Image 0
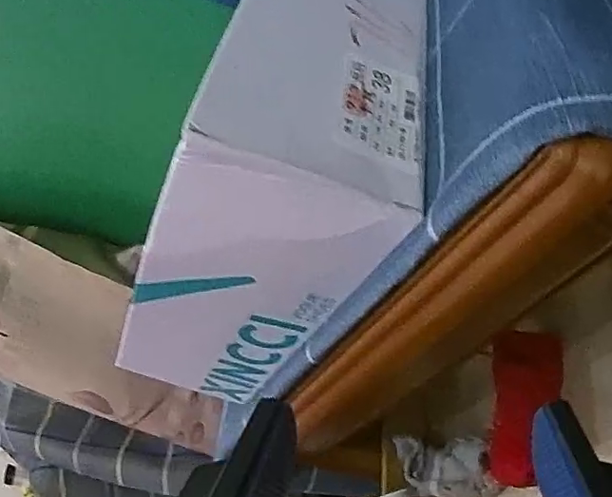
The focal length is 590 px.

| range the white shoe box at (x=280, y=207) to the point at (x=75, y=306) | 821 millimeters. |
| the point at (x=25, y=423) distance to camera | 1243 millimeters. |
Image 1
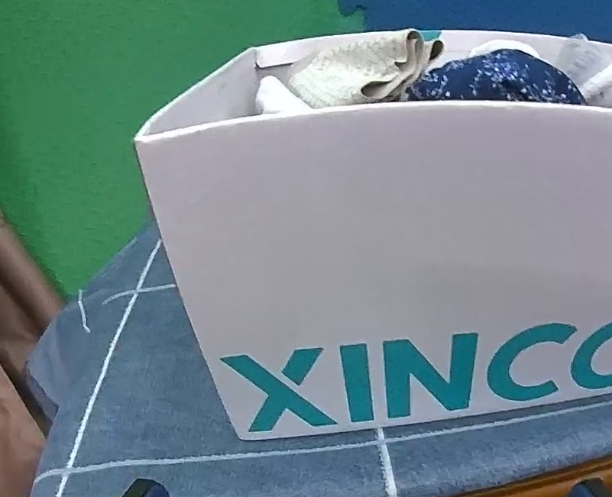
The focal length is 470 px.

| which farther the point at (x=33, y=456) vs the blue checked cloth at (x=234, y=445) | The point at (x=33, y=456). |
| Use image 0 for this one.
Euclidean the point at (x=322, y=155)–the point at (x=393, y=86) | 75 millimeters. |
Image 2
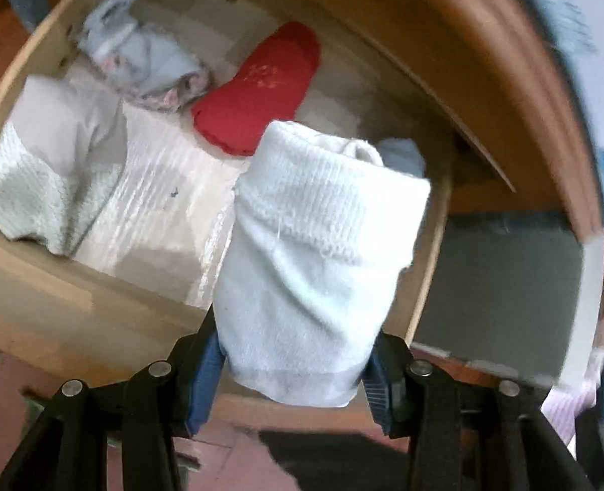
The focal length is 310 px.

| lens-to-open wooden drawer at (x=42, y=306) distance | 122 millimeters. |
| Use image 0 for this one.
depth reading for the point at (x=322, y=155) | 258 millimeters. |
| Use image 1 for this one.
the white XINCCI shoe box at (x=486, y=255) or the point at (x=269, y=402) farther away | The point at (x=269, y=402). |
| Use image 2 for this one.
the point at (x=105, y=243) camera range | 198 millimeters. |
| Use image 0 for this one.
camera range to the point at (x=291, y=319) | 349 millimeters. |
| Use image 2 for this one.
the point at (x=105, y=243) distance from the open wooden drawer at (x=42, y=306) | 85 millimeters. |
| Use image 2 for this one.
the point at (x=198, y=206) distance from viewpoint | 236 millimeters. |
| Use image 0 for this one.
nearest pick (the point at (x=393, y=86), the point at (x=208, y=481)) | The point at (x=208, y=481). |
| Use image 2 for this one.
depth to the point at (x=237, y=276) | 93 millimeters. |
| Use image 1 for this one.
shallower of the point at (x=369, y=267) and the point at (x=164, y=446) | The point at (x=369, y=267). |
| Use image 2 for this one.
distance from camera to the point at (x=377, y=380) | 86 millimeters. |
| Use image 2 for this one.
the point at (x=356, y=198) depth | 74 millimeters. |
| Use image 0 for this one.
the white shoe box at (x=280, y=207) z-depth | 266 millimeters. |
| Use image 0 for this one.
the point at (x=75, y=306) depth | 973 millimeters. |
